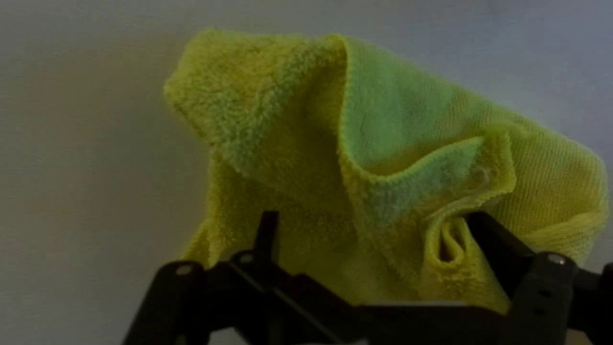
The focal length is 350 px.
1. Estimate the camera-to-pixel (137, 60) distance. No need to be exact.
15 centimetres.
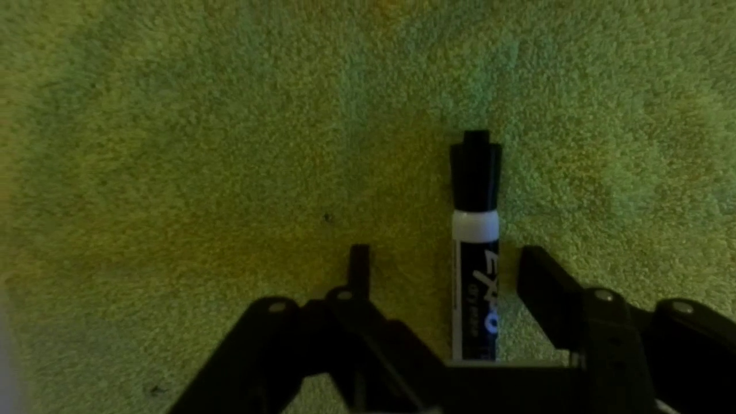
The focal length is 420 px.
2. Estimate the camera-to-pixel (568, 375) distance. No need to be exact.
9 centimetres.
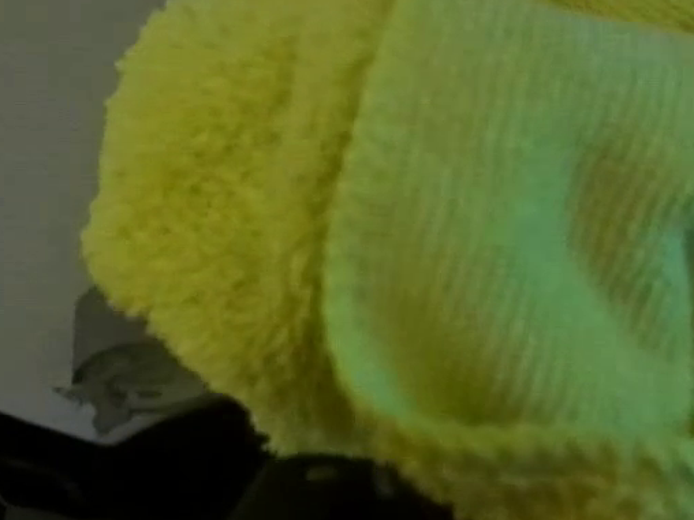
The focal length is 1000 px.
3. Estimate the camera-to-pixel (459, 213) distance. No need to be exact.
11 centimetres.
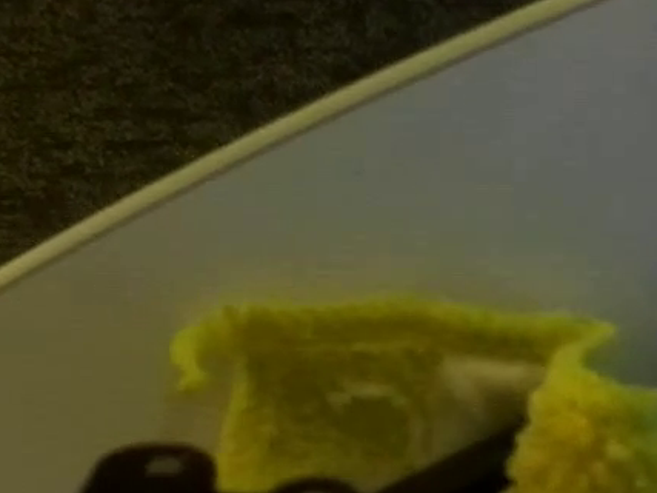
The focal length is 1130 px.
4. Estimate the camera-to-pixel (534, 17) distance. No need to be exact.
15 centimetres.
